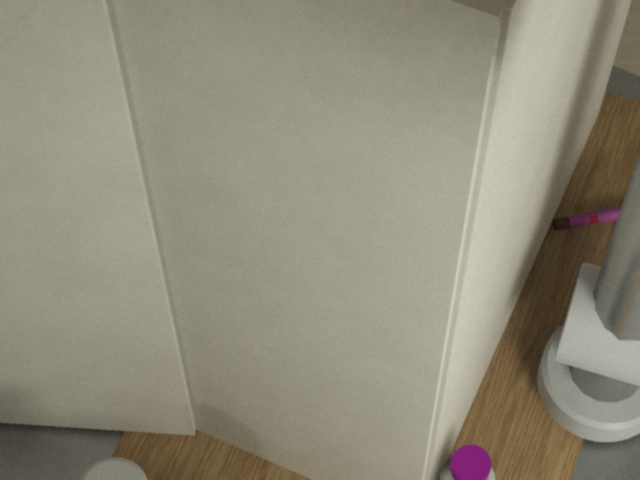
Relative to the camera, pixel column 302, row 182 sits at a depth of 77.2 centimetres.
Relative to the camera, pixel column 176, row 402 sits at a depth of 112.8 centimetres.
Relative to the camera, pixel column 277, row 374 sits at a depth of 101.5 centimetres.
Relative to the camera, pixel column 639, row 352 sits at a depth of 107.5 centimetres.
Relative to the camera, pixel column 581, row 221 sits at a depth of 128.1 centimetres.
